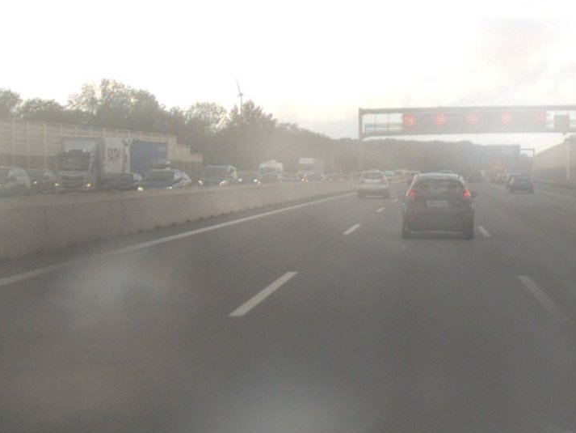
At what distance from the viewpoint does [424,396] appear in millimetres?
8978

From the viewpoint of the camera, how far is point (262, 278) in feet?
60.9

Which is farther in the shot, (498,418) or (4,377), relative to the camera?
(4,377)

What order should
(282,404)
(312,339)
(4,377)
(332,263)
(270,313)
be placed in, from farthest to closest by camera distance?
(332,263)
(270,313)
(312,339)
(4,377)
(282,404)

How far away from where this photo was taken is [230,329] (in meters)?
12.6

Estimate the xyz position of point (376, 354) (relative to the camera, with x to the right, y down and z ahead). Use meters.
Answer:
(0.73, 1.09, 10.92)

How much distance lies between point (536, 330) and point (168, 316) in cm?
393

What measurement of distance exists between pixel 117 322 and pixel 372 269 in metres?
7.50

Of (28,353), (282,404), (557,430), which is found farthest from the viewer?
(28,353)

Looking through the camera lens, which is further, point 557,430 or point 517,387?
point 517,387

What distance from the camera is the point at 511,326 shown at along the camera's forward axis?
12.9 meters

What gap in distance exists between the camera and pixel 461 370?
9.94 meters

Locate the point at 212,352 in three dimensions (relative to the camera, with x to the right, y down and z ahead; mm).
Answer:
(-624, 1077, 11083)

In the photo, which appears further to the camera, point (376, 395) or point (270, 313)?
point (270, 313)

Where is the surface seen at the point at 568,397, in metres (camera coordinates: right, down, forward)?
(1.90, 1.18, 8.75)

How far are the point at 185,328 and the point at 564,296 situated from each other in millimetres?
5264

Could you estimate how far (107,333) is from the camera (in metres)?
12.5

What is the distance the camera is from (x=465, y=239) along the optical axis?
92.7ft

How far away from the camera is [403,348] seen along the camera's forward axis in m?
11.2

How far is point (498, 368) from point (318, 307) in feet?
15.2

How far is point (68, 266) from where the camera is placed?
20644mm

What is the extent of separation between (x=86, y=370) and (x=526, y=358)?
3482 millimetres

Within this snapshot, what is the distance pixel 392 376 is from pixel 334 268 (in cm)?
1062
